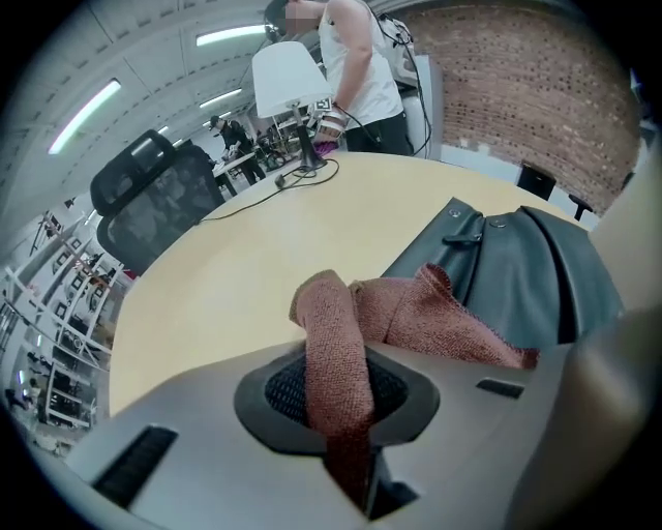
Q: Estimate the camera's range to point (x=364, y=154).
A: 45.9 centimetres.
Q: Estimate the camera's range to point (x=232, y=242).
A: 28.6 centimetres.
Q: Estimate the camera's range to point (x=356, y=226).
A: 22.1 centimetres.
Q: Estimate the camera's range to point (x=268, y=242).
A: 24.9 centimetres.
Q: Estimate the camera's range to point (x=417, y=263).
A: 14.0 centimetres.
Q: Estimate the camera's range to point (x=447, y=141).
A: 167.2 centimetres.
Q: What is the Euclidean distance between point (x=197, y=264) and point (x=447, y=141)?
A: 307.1 centimetres.
